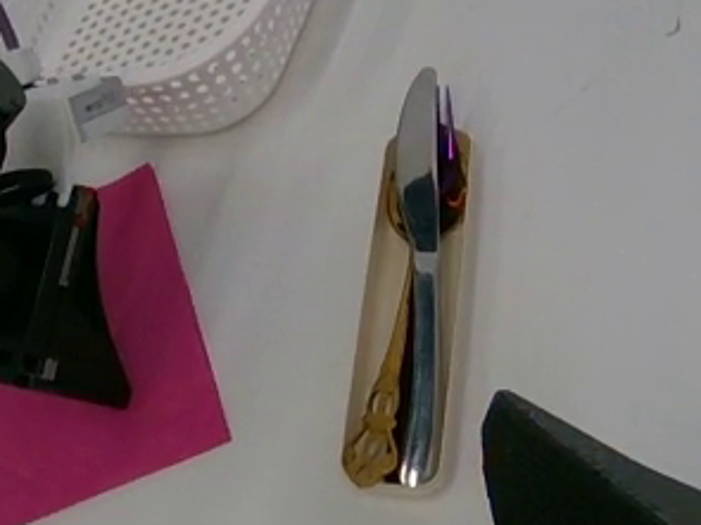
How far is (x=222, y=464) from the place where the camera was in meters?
0.468

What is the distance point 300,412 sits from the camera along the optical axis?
47.3cm

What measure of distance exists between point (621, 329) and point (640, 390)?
0.032m

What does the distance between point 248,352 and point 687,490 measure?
1.326 ft

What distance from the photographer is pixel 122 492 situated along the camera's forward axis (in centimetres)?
47.2

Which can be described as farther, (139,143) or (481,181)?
(139,143)

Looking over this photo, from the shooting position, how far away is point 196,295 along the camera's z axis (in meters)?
0.522

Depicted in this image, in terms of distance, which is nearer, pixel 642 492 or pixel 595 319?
pixel 642 492

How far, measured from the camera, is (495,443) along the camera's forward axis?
0.477ft

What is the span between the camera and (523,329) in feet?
1.533

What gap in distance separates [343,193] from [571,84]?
137 mm

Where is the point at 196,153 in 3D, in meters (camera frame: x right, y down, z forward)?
(-0.096, -0.068, 0.574)

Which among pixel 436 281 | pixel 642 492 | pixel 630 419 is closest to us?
pixel 642 492

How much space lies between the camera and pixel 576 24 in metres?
0.555

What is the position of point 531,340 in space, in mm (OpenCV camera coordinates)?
(85, 38, 463)

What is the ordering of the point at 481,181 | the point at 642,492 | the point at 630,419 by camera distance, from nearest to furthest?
the point at 642,492 → the point at 630,419 → the point at 481,181

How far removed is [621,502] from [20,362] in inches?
13.73

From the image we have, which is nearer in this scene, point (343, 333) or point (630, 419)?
point (630, 419)

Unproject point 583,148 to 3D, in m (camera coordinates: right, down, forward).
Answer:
(0.120, -0.059, 0.510)

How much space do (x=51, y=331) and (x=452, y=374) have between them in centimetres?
19.3

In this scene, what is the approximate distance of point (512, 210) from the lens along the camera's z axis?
50.2 centimetres

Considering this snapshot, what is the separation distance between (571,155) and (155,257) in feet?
0.777

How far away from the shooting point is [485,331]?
47.1cm
